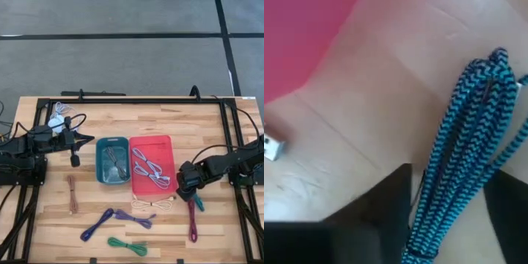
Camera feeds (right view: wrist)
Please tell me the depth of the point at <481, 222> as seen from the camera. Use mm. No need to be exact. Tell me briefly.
Around 103 millimeters.
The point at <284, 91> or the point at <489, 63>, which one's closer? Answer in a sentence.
That would be the point at <489, 63>.
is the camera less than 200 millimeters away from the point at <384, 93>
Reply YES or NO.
YES
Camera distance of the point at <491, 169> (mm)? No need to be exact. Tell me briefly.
Depth: 91 millimeters.
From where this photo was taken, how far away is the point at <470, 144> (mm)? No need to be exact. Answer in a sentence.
It's roughly 87 millimeters from the lens.
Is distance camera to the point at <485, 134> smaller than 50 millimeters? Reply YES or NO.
NO
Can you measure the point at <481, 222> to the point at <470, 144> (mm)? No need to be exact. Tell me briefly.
40 millimeters or so.
